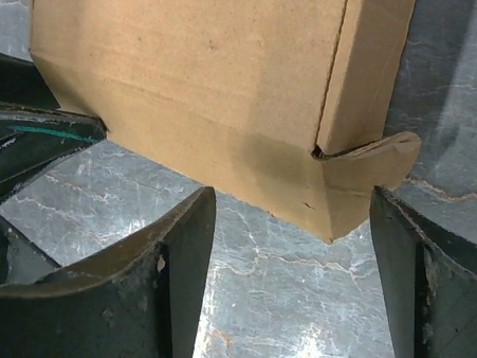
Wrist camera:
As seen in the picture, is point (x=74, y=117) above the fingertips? Yes
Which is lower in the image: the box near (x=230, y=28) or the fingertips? The fingertips
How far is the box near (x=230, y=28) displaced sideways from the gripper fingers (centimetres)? Left: 2.0 centimetres
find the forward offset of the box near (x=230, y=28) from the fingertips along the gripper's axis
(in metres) 0.039 metres
